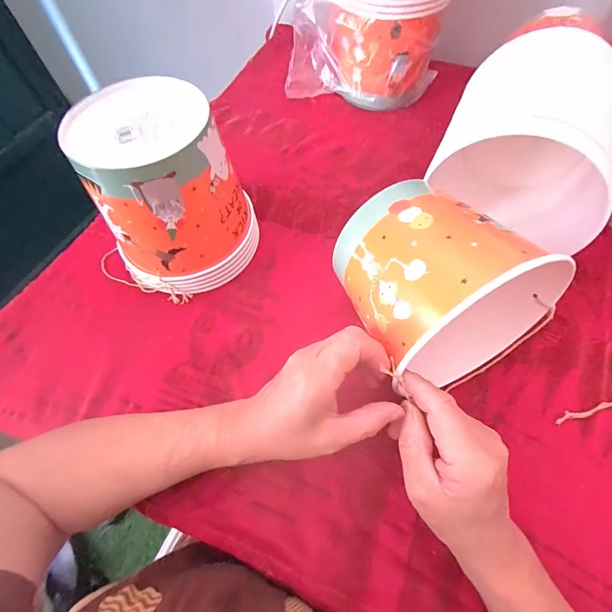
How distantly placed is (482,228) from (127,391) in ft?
1.185

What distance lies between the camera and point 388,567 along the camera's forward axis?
0.276 meters

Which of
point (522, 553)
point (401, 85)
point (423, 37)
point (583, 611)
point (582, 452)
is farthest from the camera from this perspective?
point (401, 85)

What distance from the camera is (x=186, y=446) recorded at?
0.881 ft

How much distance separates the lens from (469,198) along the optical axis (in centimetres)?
44.8

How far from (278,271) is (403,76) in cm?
37.0

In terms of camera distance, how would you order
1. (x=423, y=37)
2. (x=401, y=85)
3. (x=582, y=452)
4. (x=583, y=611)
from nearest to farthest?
(x=583, y=611)
(x=582, y=452)
(x=423, y=37)
(x=401, y=85)

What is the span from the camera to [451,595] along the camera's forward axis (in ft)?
0.871

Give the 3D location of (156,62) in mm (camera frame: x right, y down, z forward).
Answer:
(-446, -728, 1033)

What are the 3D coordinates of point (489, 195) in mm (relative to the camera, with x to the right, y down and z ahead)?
(231, -139, 436)

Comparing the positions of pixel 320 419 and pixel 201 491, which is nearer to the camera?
pixel 320 419

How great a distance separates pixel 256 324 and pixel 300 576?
0.231 metres

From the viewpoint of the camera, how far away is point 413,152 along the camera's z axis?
19.70 inches

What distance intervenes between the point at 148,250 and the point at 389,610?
376mm

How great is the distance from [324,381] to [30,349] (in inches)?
14.12

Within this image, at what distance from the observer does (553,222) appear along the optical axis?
39.4cm

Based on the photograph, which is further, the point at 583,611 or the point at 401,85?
the point at 401,85

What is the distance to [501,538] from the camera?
226mm

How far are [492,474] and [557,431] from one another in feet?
0.536

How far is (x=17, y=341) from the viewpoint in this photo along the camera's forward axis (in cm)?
39.5

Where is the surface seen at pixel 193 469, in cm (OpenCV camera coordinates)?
(-8.7, 12.7, 26.9)

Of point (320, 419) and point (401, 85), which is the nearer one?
point (320, 419)

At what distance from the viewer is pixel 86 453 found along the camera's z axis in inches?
10.38
